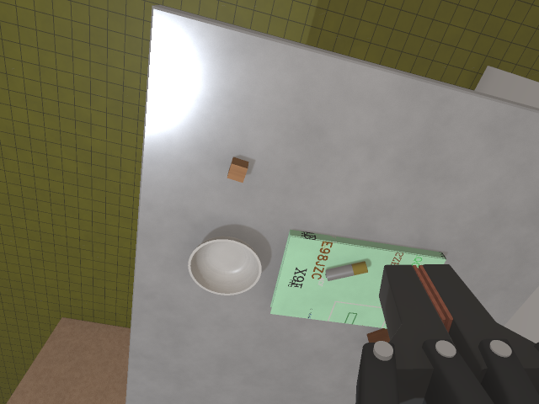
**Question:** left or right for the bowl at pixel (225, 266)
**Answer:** left

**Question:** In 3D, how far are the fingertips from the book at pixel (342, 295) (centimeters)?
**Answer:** approx. 36.0cm

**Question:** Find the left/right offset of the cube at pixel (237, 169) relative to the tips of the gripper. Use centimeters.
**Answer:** left: 8.4cm

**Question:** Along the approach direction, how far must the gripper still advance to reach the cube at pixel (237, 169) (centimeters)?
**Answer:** approx. 24.3cm

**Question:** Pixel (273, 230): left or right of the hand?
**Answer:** left

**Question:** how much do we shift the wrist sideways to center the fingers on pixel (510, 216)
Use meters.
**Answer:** right: 0.235m

